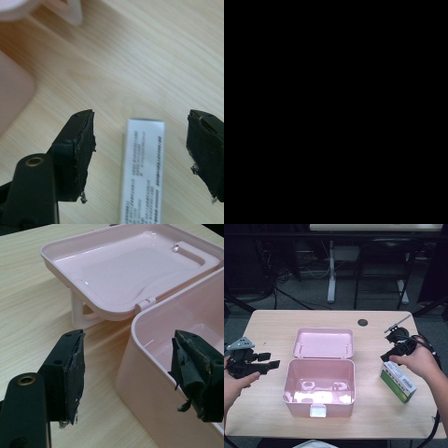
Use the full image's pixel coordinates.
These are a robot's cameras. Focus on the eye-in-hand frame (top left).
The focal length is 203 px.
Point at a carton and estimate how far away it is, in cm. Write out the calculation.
Pixel: (145, 163)
Edge pixels: (122, 171), (163, 172)
Size in the image = √((163 - 122)² + (172 - 171)²) = 41 px
Actual size ≈ 3.0 cm
Depth = focal length · actual size / size in the image = 203 · 3.0 / 41 = 14.9 cm
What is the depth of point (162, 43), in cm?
26.2
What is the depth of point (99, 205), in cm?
23.4
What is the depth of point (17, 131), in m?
0.242
